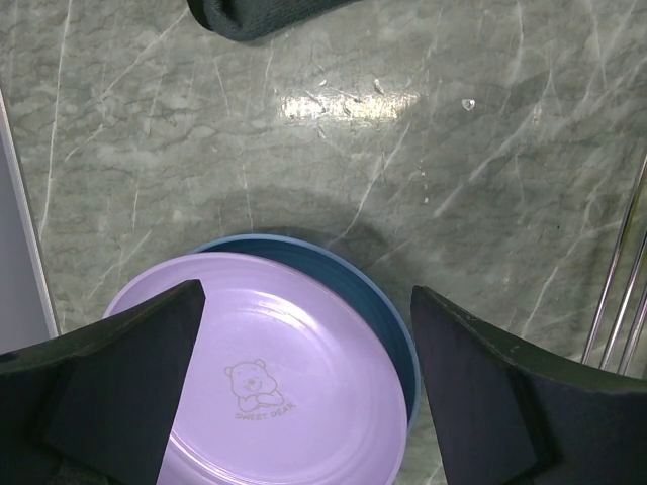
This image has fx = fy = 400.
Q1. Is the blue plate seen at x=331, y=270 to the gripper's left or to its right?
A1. right

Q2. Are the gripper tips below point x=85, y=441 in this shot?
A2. no

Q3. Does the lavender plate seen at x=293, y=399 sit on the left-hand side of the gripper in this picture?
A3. yes

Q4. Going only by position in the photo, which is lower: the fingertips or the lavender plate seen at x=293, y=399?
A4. the lavender plate seen at x=293, y=399

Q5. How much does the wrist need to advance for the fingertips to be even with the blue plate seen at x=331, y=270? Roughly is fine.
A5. 6 cm

